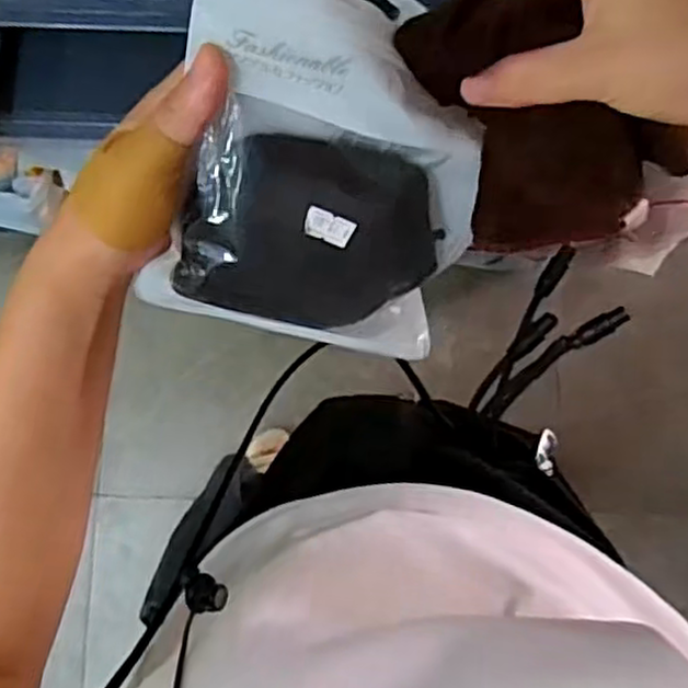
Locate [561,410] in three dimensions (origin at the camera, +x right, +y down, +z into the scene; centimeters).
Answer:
(38.5, 11.1, 143.5)

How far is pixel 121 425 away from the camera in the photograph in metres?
1.351

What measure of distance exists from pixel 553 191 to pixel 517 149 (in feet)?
0.081

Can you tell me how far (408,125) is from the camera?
0.991ft

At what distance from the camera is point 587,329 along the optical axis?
431mm

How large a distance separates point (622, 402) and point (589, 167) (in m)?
1.146

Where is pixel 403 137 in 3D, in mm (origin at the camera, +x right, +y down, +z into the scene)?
(24, -83, 307)

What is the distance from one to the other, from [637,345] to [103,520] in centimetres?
94.6

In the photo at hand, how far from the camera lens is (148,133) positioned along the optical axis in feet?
0.928

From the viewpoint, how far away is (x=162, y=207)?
0.997 feet

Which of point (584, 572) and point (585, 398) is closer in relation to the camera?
point (584, 572)

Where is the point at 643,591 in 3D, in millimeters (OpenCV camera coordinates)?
(152, 123, 424)

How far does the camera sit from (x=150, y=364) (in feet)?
4.442

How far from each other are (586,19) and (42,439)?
0.904ft

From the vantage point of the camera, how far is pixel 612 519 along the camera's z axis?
143.2cm

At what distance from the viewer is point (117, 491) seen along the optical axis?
135.3cm

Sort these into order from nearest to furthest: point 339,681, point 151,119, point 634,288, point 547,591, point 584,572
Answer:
point 339,681 < point 151,119 < point 547,591 < point 584,572 < point 634,288

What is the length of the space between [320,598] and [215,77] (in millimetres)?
197

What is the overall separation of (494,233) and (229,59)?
0.133m

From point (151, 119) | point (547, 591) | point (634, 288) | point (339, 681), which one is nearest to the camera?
point (339, 681)

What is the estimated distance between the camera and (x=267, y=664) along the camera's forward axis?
24.1 cm

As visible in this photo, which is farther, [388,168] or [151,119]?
[388,168]

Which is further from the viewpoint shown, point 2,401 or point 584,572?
point 584,572
